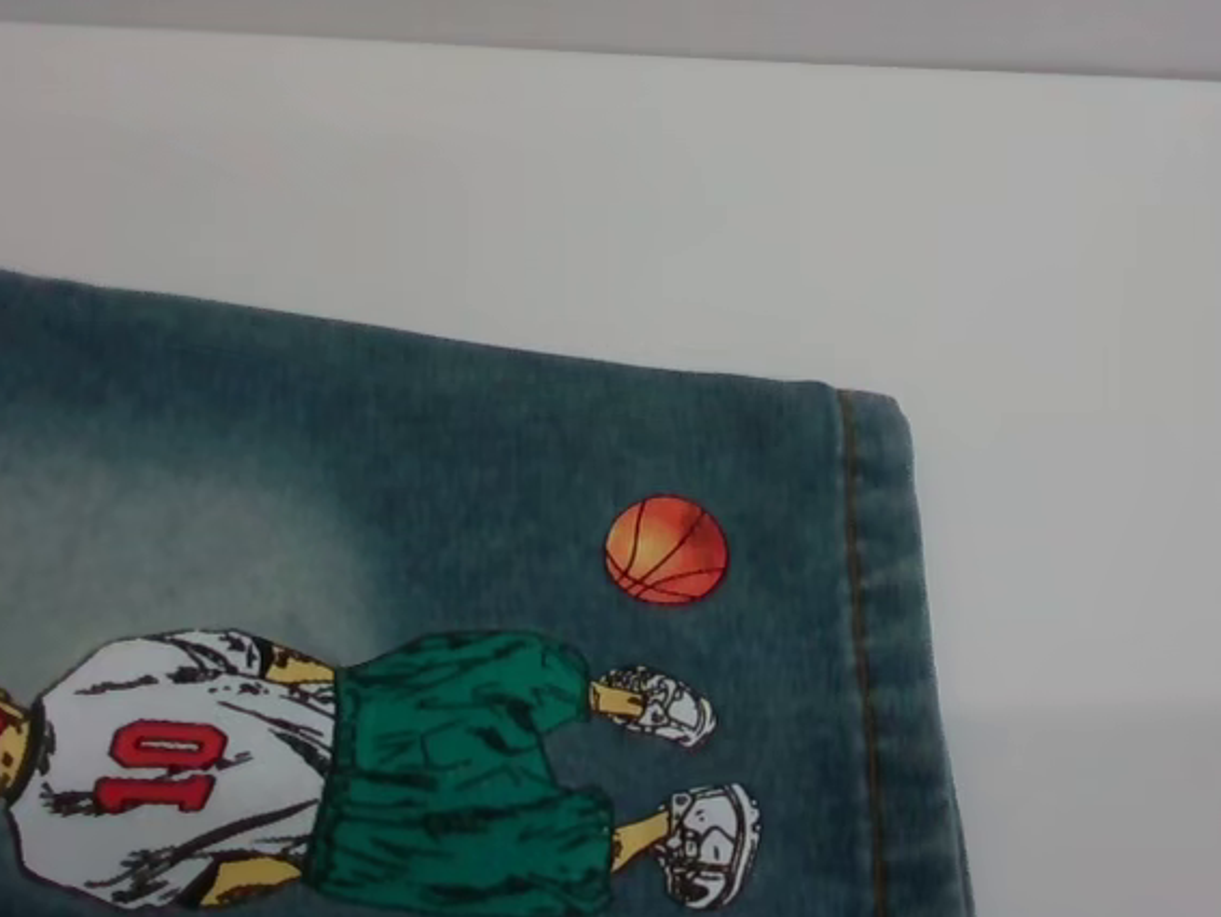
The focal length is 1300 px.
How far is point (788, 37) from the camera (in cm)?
39.4
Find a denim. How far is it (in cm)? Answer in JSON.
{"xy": [339, 490], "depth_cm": 28.9}
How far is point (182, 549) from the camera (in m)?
0.277
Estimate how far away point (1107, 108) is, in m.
0.393
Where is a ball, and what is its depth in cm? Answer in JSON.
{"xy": [665, 549], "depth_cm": 28.7}
